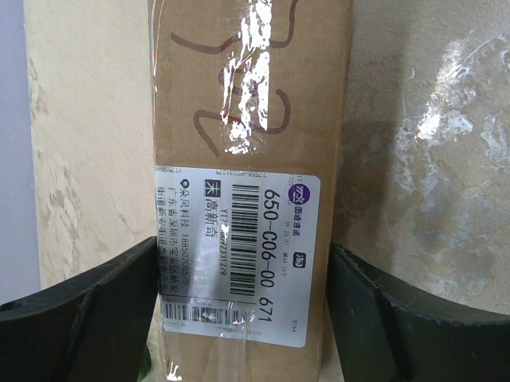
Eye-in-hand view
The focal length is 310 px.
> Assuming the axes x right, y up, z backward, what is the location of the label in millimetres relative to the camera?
-9, -16, -123
